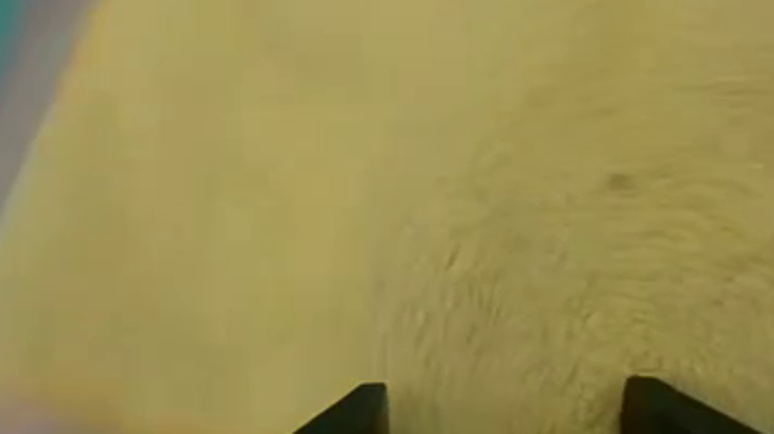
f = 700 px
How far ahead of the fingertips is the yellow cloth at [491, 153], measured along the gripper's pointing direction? 3.3 cm.
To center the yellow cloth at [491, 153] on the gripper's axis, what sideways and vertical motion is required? Left by 0.1 cm / up by 3.5 cm.
